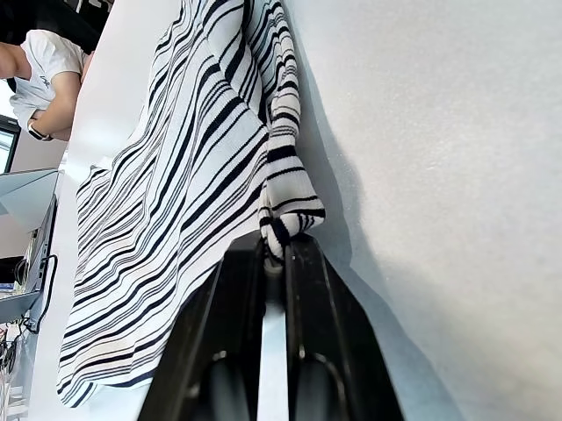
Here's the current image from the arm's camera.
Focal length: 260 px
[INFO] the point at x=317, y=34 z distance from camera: 12.9 cm
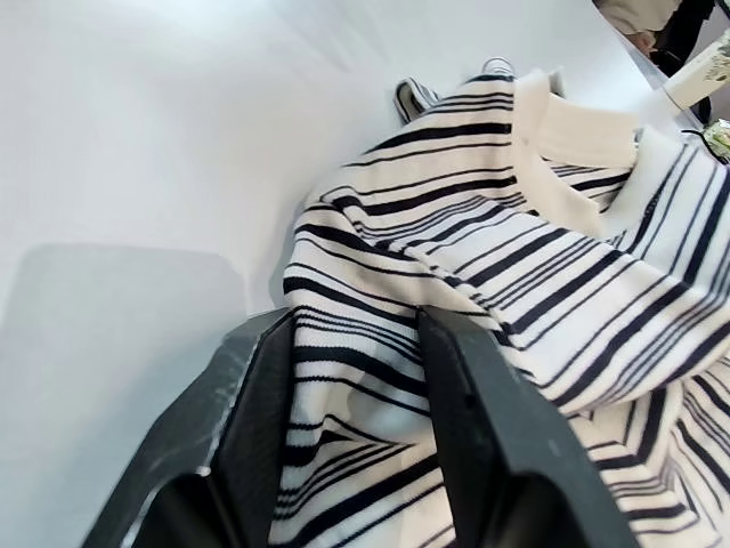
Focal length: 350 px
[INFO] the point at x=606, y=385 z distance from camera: 10.2 cm
